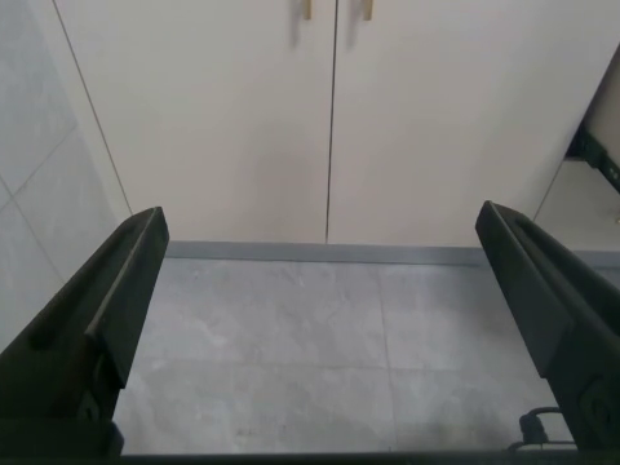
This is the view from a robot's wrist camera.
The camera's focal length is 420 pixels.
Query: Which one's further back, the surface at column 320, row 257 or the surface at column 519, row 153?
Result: the surface at column 320, row 257
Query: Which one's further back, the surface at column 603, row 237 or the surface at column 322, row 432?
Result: the surface at column 603, row 237
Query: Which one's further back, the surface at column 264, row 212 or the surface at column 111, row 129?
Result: the surface at column 264, row 212
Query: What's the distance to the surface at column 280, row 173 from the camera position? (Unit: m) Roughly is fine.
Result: The surface at column 280, row 173 sits about 0.80 metres away.
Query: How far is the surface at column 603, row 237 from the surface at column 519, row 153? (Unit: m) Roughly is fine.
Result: Roughly 0.31 metres in a straight line.
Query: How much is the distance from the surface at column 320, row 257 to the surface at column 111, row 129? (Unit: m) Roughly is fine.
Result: They're about 0.55 metres apart.
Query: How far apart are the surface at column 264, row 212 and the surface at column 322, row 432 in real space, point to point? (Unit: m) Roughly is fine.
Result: About 0.44 metres, straight-line.
